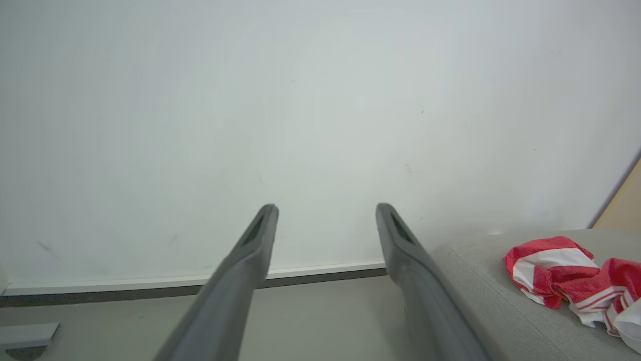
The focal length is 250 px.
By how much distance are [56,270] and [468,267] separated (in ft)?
3.166

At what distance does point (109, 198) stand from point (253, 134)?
342 millimetres

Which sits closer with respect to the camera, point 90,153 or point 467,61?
point 90,153

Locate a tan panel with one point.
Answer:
[623,205]

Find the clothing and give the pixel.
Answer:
[561,265]

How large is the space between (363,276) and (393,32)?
75.8cm

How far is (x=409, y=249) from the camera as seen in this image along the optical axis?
0.080 metres

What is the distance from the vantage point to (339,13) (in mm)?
488

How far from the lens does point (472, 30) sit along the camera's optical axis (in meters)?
0.584

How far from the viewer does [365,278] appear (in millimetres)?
894

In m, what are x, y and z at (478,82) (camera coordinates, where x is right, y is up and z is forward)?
(0.436, 0.301, 0.661)

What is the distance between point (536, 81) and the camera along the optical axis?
0.716 metres

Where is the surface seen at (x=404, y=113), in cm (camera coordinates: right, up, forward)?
(21.8, 20.5, 63.7)

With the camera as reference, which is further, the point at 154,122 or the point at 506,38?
the point at 506,38

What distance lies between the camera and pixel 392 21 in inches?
20.60

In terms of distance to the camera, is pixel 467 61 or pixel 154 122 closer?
pixel 154 122

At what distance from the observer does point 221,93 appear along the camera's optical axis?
0.491 meters

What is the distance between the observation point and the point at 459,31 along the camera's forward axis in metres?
0.576

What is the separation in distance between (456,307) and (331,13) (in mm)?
573
